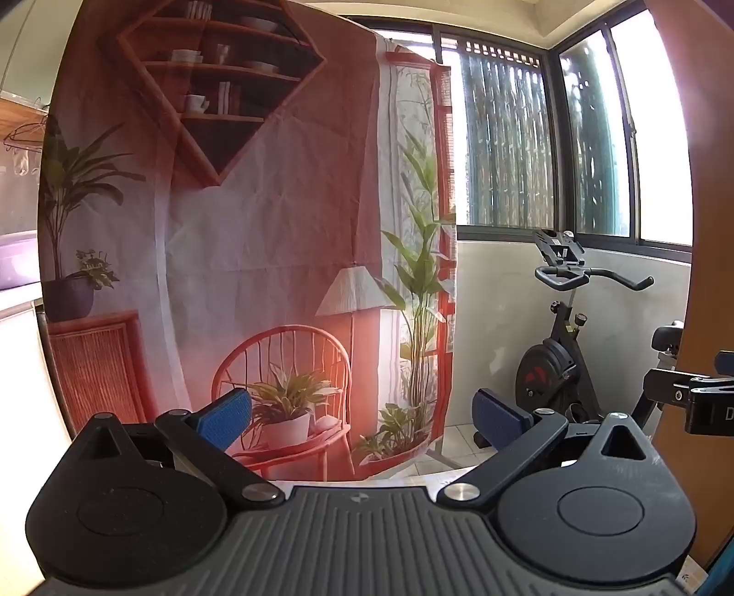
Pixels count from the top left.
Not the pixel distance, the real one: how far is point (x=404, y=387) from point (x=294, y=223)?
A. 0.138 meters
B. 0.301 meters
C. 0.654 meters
C
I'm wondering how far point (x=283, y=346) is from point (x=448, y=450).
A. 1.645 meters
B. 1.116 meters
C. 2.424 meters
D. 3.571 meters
B
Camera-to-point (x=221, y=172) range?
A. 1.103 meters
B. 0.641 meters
B
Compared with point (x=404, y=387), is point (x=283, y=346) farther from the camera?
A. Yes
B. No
B
